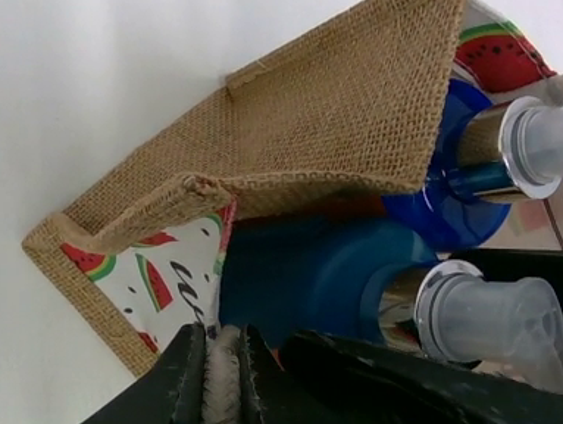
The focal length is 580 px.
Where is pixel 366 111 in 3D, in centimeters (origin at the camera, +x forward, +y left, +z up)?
(18.0, -2.5, 3.0)

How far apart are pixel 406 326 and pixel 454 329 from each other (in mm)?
12

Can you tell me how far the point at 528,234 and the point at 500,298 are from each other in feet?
0.394

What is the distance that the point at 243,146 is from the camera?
0.236m

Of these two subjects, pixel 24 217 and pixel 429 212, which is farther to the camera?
pixel 24 217

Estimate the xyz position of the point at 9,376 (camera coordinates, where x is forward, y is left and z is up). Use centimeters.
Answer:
(23.0, 11.7, -7.0)

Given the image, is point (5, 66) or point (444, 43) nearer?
point (444, 43)

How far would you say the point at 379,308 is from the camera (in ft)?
0.481

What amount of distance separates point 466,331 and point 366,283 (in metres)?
0.032

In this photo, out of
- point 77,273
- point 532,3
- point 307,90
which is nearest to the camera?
point 307,90

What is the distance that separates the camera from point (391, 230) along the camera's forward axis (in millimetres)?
171

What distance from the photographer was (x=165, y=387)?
0.096 m

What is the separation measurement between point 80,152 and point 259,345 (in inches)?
6.63

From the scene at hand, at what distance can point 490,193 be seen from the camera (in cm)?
17.0

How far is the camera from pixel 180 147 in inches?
10.41

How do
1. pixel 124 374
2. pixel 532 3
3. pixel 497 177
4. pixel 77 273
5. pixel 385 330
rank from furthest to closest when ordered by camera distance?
pixel 532 3 → pixel 124 374 → pixel 77 273 → pixel 497 177 → pixel 385 330

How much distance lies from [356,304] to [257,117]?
0.111m

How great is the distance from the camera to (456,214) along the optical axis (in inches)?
7.12

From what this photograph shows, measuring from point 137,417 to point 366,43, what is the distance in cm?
15.1

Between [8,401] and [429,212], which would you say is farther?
[8,401]

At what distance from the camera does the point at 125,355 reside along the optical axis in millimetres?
246

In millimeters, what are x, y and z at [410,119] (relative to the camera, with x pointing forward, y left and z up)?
(164, -35, 25)

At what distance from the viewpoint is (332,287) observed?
0.154m
